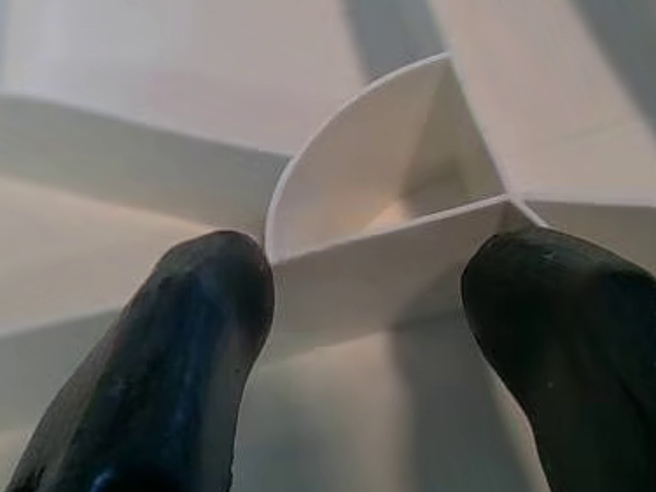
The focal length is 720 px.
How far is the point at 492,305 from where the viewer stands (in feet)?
0.314

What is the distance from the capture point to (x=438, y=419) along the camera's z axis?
0.349 ft

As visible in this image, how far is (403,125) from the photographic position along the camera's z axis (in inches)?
4.84

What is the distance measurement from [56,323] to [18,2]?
0.093 metres

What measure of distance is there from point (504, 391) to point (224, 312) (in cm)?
4.7

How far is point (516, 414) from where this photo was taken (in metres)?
0.104

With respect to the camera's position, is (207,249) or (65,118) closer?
(207,249)

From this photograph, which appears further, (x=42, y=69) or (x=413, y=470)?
(x=42, y=69)

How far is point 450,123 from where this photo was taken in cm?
12.3

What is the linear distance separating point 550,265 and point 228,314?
0.037 metres

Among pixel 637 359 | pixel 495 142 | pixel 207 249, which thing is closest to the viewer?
pixel 637 359

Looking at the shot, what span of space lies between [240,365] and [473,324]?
3.4 centimetres

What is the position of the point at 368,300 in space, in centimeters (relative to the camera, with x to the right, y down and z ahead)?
(0.6, 0.8, 11.1)

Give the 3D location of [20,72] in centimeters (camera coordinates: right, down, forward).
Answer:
(-7.9, -4.4, 18.0)

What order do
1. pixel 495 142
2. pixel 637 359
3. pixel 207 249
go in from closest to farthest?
pixel 637 359, pixel 207 249, pixel 495 142

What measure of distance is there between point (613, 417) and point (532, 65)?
80 millimetres

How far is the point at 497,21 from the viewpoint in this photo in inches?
5.35

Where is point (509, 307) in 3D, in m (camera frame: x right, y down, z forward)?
(0.023, 0.008, 0.091)

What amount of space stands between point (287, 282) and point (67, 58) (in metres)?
0.079

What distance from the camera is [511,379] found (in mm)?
93

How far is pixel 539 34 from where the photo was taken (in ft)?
0.436

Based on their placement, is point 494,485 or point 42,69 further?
point 42,69

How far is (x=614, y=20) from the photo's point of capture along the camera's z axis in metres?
0.131
